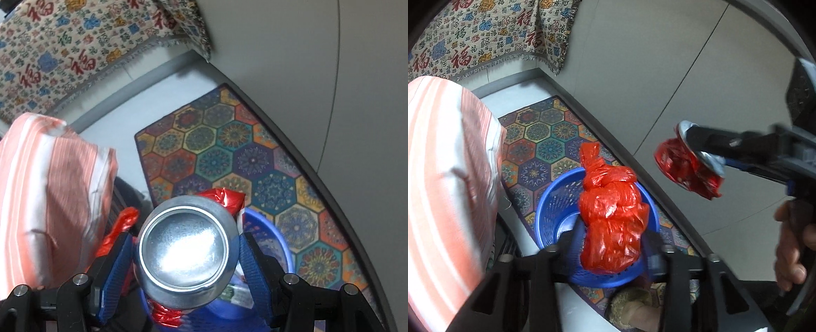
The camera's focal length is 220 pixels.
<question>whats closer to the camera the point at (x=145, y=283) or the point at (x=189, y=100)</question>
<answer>point at (x=145, y=283)</answer>
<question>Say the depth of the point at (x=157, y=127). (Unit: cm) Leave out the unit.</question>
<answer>89.8</answer>
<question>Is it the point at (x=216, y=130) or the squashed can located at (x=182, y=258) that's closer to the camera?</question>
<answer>squashed can located at (x=182, y=258)</answer>
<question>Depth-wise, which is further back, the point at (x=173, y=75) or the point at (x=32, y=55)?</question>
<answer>point at (x=173, y=75)</answer>
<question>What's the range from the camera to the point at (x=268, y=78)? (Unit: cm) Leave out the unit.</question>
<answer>46.9</answer>
